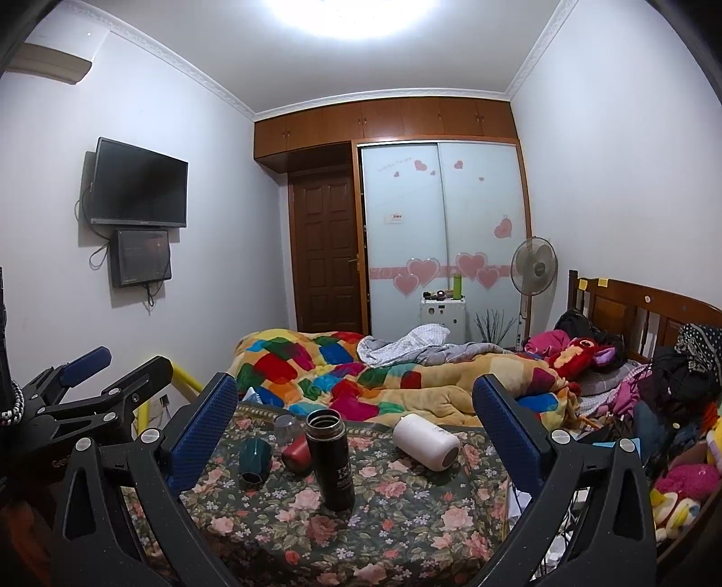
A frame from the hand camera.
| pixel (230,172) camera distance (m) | 2.067 |
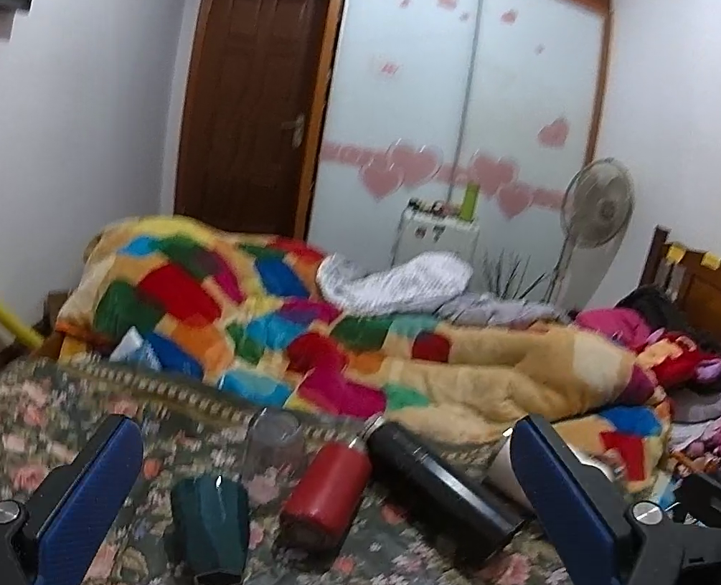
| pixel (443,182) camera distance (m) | 2.263 |
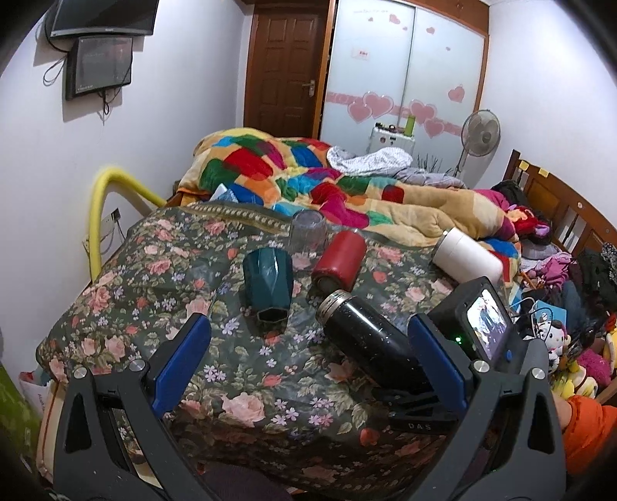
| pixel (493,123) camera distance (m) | 1.260 |
